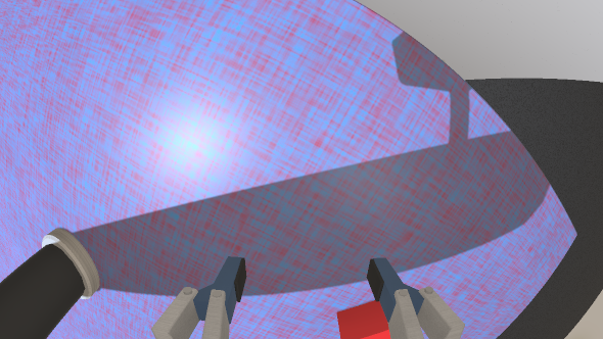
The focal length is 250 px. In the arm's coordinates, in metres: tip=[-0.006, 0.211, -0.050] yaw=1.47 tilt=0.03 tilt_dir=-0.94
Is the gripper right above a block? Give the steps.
Block: pixel (364, 330)
Spot straight below the gripper: (306, 234)
Offset right in the picture ≈ 0.051 m
Offset up in the picture ≈ -0.076 m
Picture right, in the arm's axes = (cos(yaw), sin(yaw)) = (cos(1.47), sin(1.47)) = (0.101, 0.995)
Picture up, in the arm's axes = (-sin(yaw), cos(yaw)) = (-0.995, 0.101)
Move = offset right · picture right + offset up · picture up = 0.051 · (0.101, 0.995) + (-0.076) · (-0.995, 0.101) = (0.081, 0.043) m
Goal = tip + move = (-0.006, 0.211) + (0.081, 0.043) = (0.075, 0.254) m
Distance to move = √(0.081² + 0.043²) = 0.092 m
Lined up (within 0.02 m)? 0.092 ≥ 0.02, so no
